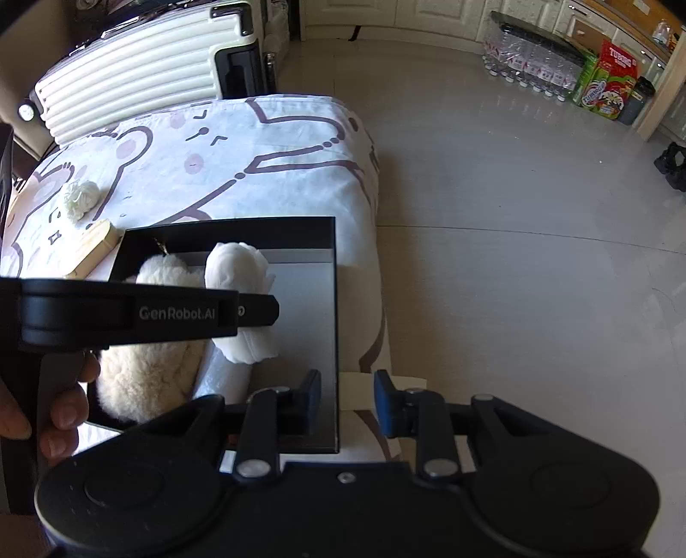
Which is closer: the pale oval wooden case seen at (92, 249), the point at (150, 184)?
the pale oval wooden case seen at (92, 249)

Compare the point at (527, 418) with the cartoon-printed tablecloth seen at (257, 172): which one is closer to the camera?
the point at (527, 418)

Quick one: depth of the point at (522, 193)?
24.2 inches

